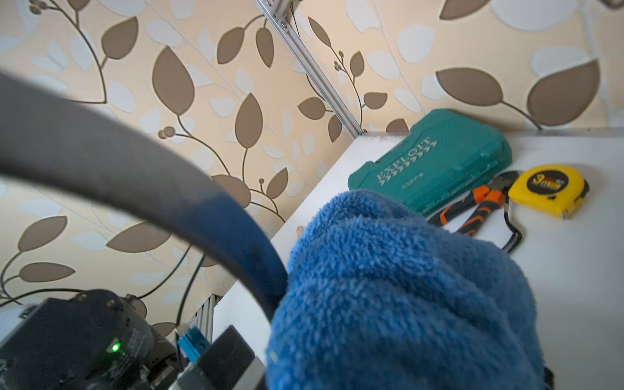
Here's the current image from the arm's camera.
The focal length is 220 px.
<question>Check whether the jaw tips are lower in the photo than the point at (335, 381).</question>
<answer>No.</answer>
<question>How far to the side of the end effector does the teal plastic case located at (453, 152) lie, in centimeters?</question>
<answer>Maybe 21.1 centimetres right.</answer>
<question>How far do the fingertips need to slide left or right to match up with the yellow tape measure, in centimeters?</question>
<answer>26.7 centimetres right or so.</answer>
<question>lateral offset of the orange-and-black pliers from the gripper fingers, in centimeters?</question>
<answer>Approximately 23.3 centimetres right.</answer>
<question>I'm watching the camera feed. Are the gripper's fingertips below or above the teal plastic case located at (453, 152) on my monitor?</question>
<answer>In the 2D image, the gripper's fingertips are below the teal plastic case located at (453, 152).</answer>
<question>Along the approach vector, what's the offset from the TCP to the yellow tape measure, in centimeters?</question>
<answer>16.4 centimetres or so.</answer>
